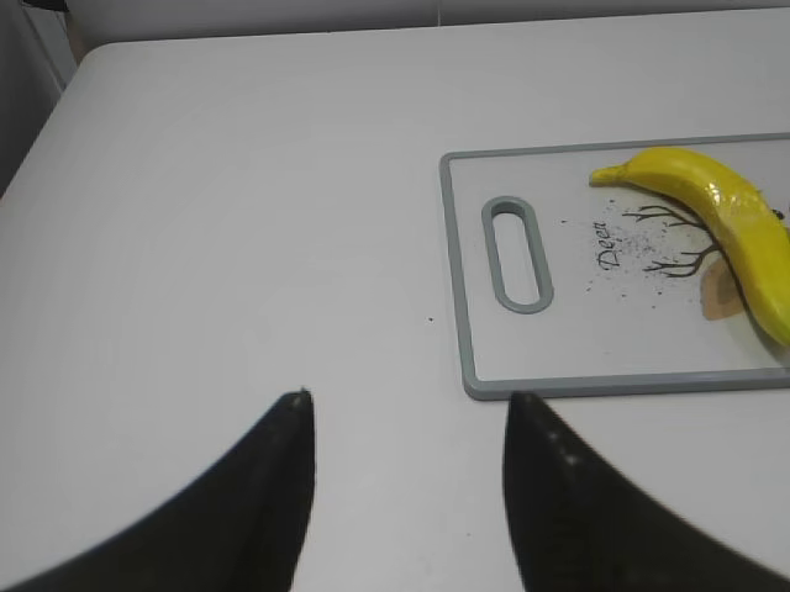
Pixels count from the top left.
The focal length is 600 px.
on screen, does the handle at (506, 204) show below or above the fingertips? In the picture, the handle at (506, 204) is above the fingertips.
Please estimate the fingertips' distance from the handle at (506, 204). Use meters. I'd put it at 0.369 m.
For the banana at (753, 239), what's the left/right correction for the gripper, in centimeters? Just about 22.6 cm to the right.
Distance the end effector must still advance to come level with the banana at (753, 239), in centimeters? Approximately 28.0 cm.
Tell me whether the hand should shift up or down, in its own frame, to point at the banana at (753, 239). It's down.
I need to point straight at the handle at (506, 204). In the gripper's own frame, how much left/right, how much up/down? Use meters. Move the gripper 0.079 m to the right and 0.038 m down.
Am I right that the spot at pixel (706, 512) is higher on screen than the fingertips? No.
